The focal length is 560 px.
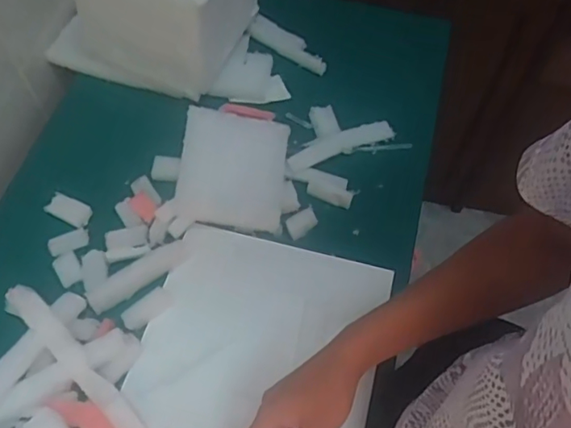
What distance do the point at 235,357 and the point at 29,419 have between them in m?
0.245

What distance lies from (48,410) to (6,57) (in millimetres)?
513

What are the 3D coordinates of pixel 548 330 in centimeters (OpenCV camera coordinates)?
(14.5, 6.4, 29.7)

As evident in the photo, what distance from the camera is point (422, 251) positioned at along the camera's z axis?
5.672ft

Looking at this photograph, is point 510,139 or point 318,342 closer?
point 318,342

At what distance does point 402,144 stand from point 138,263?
44.1 centimetres

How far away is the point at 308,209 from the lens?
0.812m

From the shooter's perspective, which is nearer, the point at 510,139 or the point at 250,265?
the point at 250,265

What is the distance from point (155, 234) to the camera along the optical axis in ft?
2.573

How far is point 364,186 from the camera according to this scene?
842mm

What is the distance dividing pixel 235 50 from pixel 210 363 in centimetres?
52.3

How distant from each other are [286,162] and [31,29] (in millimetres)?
447

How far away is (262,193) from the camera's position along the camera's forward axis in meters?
0.822

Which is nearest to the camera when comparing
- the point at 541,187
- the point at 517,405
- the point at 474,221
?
the point at 517,405

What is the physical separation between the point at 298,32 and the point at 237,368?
58.0cm

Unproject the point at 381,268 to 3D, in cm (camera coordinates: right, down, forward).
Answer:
(13.7, 7.7, 78.4)

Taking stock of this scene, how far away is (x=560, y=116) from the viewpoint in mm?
1378

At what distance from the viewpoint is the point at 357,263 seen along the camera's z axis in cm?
78.7

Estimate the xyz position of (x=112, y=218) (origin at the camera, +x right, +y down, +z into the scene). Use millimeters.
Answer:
(-246, 7, 814)

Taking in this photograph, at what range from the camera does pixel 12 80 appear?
0.912 m

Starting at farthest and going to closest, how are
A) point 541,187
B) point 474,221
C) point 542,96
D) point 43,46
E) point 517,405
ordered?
point 474,221
point 542,96
point 43,46
point 541,187
point 517,405

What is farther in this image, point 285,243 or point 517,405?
point 285,243

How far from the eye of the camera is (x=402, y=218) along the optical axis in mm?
827
